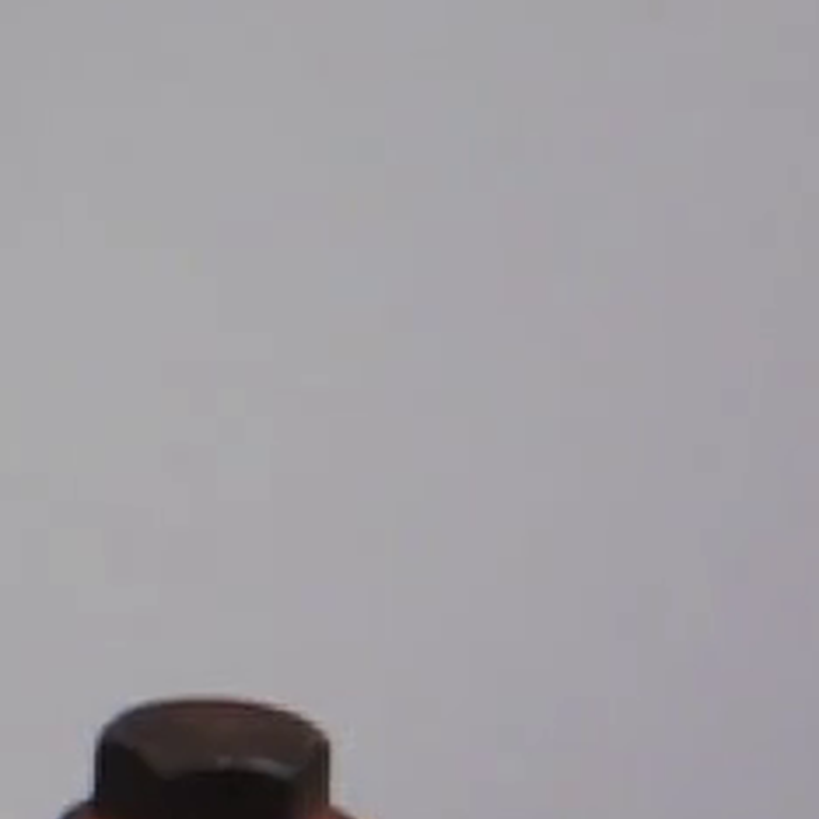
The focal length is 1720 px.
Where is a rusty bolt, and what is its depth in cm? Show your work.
Pixel: (211, 792)
Endpoints: (85, 801), (327, 801)
Size in pixels = 327 - 85 = 242 px
Physical size ~ 1.5 cm
Depth = focal length * physical size / size in pixels = 1720 * 1.5 / 242 = 10.7 cm
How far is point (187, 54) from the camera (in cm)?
55.1
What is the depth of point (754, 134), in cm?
50.5
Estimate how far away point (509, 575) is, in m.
0.545
